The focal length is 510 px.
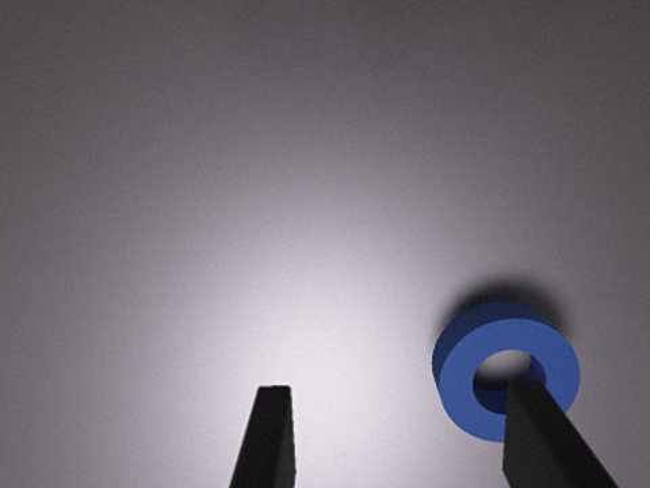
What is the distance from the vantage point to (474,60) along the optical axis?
0.656 feet

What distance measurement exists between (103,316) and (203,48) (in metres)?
0.128

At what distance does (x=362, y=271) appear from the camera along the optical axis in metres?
0.226

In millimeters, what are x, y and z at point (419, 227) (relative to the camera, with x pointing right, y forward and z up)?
(41, 220, 7)

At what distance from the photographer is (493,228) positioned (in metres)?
0.219

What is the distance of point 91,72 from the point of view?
0.675 ft

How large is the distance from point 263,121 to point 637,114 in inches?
6.02

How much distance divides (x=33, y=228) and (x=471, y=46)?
20.1 centimetres

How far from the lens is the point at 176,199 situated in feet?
0.720

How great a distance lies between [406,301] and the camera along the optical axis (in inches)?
9.04

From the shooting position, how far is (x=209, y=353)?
0.787 feet

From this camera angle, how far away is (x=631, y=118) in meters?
0.204

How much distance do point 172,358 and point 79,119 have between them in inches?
4.47

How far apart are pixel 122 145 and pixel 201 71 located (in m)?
0.046

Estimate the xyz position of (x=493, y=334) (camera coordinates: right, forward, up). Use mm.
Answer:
(71, 212, -38)

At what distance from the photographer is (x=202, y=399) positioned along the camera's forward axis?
247 mm

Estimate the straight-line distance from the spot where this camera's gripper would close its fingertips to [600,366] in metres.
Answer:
0.181

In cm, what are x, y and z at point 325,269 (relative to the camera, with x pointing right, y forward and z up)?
(0.0, 22.6, -1.1)

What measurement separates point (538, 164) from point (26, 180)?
218 millimetres
